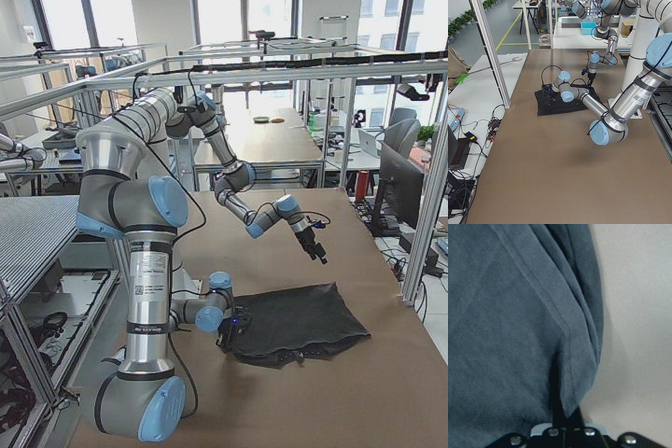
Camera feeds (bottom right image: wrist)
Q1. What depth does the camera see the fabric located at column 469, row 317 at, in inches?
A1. 5.8 inches

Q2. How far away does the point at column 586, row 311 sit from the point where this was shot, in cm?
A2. 14.3 centimetres

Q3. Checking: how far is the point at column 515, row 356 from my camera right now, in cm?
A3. 14.9 centimetres

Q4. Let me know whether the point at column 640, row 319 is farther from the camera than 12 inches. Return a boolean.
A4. False

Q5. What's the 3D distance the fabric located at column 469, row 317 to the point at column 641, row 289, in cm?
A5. 11.7 centimetres

